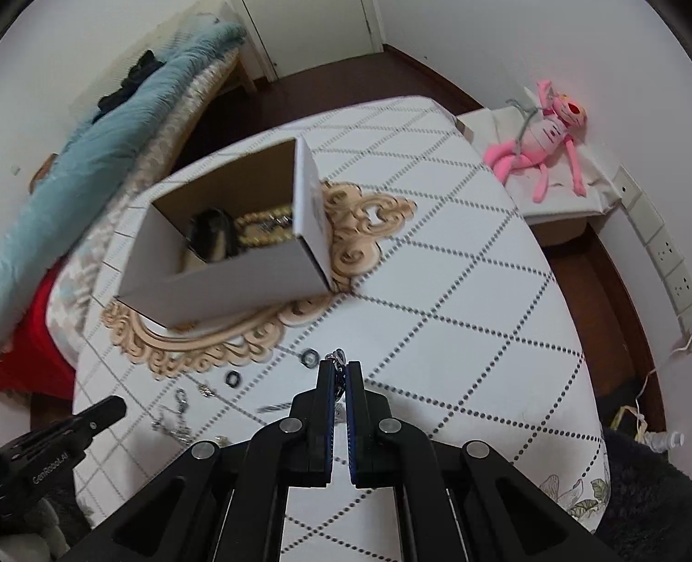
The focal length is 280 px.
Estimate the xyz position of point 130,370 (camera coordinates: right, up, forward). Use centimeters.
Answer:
(-22.6, -9.1, 22.3)

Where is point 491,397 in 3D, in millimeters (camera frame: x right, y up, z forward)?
(94, -73, 153)

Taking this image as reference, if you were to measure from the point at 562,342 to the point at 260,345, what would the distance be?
8.88 inches

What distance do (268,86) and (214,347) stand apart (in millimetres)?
2183

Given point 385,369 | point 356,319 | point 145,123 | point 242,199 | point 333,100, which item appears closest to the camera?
point 385,369

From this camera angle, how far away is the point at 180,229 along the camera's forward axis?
278 mm

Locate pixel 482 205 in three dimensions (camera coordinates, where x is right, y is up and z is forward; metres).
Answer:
(0.121, 0.068, 0.225)

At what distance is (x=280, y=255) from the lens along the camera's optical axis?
0.548 feet

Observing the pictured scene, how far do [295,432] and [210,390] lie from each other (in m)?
0.168

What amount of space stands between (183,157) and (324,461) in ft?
6.049

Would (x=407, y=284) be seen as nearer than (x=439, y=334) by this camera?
No

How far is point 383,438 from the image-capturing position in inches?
2.55

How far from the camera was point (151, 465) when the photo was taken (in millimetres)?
168

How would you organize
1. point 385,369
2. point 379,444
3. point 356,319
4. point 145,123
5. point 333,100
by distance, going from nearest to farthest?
point 379,444 < point 385,369 < point 356,319 < point 145,123 < point 333,100

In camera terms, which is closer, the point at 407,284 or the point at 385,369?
the point at 385,369

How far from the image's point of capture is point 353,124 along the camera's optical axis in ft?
1.087

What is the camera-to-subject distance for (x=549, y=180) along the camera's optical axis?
0.528 m

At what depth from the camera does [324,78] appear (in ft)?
4.981

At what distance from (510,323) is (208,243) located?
28.1cm

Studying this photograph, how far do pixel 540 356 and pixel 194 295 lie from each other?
0.254 meters

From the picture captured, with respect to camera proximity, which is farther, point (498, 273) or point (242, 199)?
point (242, 199)

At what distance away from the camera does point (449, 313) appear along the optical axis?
187mm

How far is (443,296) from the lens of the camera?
0.637 feet
